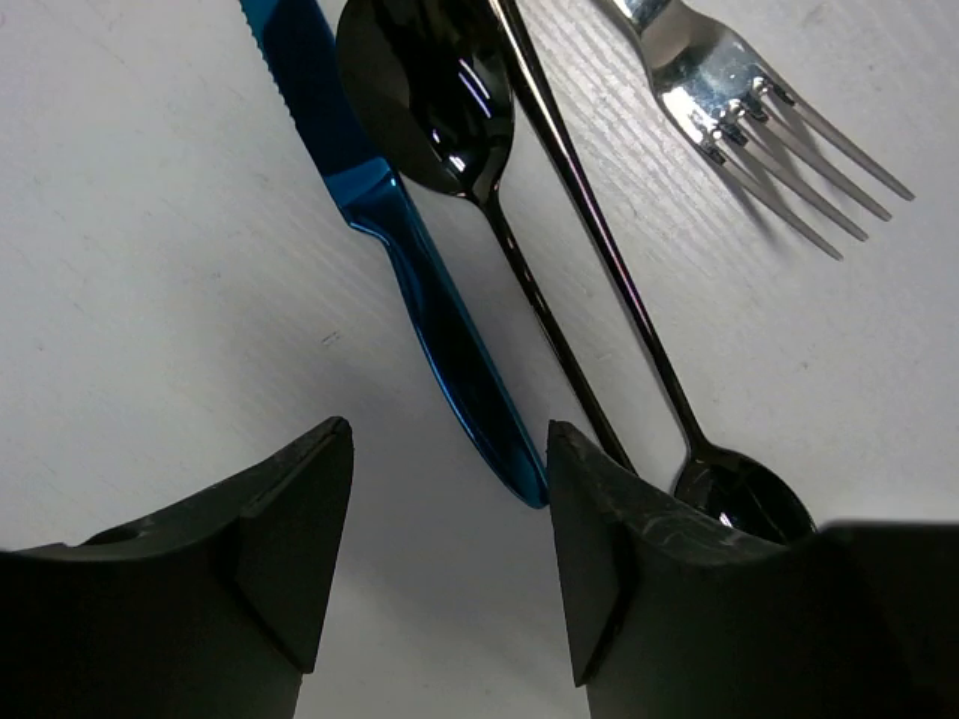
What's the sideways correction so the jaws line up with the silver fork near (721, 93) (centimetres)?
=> right by 6.9 cm
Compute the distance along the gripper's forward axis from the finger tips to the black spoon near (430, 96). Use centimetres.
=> 5.7 cm
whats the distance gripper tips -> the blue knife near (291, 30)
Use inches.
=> 4.4 in
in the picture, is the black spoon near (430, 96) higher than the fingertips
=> yes
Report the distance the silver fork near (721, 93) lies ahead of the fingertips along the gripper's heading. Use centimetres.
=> 6.6 cm
